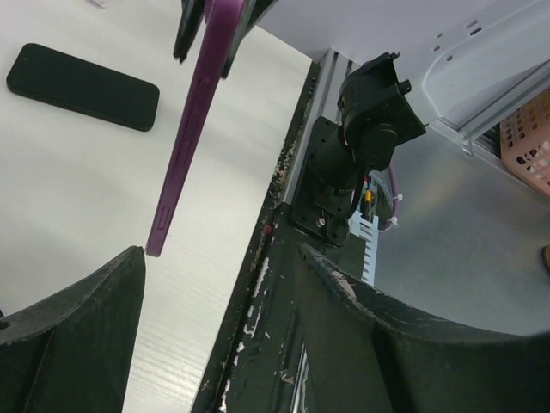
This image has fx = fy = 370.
Query: What is the distance that the fingertips are from the purple case near [198, 102]? (Unit: cm) Return JSON.
Result: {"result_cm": 6.1}
Query: What's the approach distance from the fingertips to the phone near [52, 77]? (Unit: cm) Return JSON.
Result: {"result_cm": 26.5}
Query: quick check: the phone near [52, 77] left or right of the tool tip
Return JSON.
Result: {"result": "left"}
